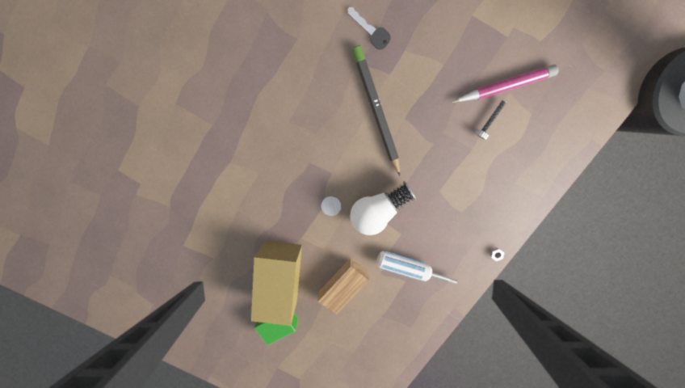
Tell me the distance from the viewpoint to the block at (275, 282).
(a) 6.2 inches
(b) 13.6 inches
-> b
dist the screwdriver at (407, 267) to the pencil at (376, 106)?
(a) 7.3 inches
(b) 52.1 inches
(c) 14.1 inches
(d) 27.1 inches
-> a
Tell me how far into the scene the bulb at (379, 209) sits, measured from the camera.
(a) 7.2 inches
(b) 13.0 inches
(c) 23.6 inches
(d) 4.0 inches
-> b
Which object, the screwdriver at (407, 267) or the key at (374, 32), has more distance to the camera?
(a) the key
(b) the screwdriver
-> b
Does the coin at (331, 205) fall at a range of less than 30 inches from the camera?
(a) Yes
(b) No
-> a
